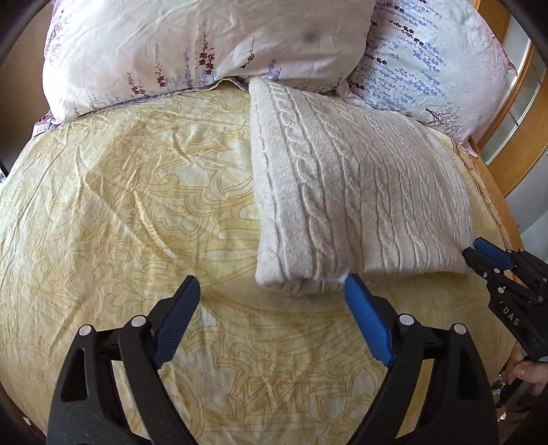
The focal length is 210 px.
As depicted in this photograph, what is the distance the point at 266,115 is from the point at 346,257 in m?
0.116

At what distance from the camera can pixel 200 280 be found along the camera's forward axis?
0.120 metres

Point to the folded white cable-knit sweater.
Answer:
(352,191)

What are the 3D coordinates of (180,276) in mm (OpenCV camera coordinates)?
(-57, 33, 118)

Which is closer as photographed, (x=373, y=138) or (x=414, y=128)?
(x=373, y=138)

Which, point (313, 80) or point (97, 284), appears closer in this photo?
point (97, 284)

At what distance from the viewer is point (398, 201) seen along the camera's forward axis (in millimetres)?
125

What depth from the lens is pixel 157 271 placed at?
117mm

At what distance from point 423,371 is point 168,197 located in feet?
0.798

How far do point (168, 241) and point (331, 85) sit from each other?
0.306 metres

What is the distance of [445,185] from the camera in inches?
5.98

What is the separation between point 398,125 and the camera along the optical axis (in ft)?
0.576

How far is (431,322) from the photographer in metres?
0.124

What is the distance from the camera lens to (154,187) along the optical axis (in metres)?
0.149

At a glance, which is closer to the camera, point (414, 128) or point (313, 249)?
point (313, 249)

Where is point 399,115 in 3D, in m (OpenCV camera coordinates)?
(0.159, -0.134, 0.202)

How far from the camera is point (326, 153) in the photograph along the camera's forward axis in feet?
0.389

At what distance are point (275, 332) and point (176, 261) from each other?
0.075 meters

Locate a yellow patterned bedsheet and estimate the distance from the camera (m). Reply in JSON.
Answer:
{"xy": [137, 205], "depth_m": 0.138}
